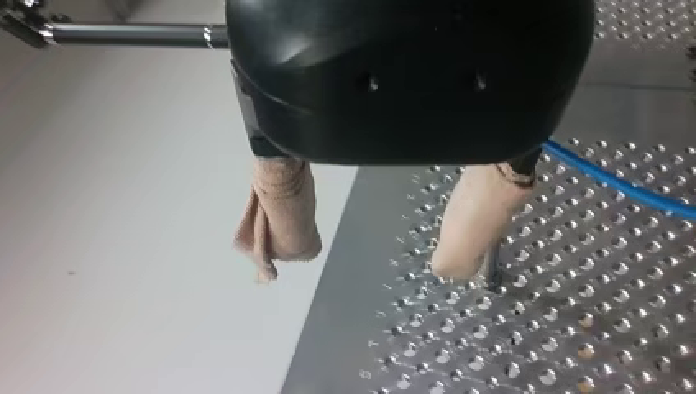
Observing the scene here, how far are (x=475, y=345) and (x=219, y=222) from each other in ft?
3.785

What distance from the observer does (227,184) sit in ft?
4.760

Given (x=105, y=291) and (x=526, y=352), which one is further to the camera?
(x=105, y=291)

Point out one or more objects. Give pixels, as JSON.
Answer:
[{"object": "cable", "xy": [624, 184]}]

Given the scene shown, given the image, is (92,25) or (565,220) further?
(92,25)

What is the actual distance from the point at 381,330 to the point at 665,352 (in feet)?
0.538

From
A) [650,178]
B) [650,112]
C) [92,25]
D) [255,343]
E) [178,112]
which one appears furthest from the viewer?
[178,112]

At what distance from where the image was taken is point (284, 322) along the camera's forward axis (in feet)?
3.732

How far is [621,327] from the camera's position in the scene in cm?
30.2

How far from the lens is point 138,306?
48.95 inches

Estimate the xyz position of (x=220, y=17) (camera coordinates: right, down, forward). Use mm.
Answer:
(-497, -730, 1872)

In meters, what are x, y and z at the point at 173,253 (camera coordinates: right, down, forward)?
(-0.481, 0.109, 1.331)

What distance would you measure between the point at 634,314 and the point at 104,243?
4.561 ft

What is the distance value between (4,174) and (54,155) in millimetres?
174

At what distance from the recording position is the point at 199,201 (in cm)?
143.1

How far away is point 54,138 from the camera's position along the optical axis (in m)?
1.710

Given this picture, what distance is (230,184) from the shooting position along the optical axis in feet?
4.751

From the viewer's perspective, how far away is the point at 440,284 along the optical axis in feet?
1.099
